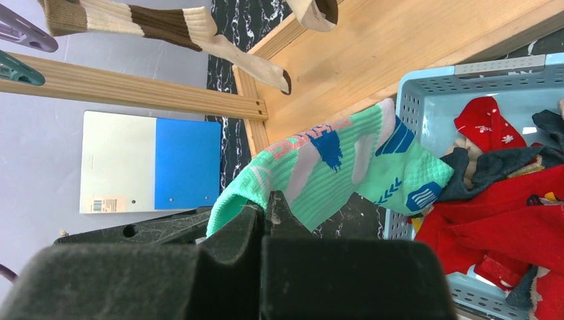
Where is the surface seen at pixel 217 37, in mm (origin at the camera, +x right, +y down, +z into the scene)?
(-80, -153, 350)

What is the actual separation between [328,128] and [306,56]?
448 millimetres

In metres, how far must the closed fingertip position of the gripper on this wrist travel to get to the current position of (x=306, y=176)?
0.028

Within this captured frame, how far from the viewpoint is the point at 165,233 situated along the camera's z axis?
0.609ft

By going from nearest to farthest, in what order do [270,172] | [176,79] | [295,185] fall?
[270,172] → [295,185] → [176,79]

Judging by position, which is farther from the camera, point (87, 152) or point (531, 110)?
point (87, 152)

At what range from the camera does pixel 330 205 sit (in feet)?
0.638

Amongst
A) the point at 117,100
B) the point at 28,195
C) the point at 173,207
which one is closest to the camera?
the point at 117,100

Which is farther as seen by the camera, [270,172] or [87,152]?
[87,152]

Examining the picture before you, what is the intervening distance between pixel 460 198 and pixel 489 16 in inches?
9.82

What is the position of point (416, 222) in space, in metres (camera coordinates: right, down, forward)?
(0.194, 0.086, 0.416)

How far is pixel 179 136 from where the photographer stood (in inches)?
28.94

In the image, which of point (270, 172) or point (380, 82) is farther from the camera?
point (380, 82)

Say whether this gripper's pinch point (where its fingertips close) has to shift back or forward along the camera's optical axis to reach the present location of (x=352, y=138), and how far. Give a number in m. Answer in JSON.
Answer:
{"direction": "forward", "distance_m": 0.039}

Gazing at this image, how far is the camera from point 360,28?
500mm

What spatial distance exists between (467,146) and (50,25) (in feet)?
1.504

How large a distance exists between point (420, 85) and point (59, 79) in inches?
18.64

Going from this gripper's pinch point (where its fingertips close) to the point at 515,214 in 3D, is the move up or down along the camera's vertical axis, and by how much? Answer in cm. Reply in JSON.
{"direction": "down", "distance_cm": 3.2}

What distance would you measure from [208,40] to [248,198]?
28.3 cm

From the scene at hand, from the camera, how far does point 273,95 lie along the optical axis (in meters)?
0.638

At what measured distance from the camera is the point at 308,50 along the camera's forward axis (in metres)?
0.575

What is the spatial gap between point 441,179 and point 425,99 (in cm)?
15.5

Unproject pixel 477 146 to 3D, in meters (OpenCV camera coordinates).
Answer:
(0.244, -0.021, 0.356)

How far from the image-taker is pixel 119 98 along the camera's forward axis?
1.368ft

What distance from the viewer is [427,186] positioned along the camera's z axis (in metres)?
0.321

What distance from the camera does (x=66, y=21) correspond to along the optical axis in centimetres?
24.1

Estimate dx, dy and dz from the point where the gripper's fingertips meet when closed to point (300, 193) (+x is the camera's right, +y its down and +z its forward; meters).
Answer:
(0.018, 0.000, 0.015)
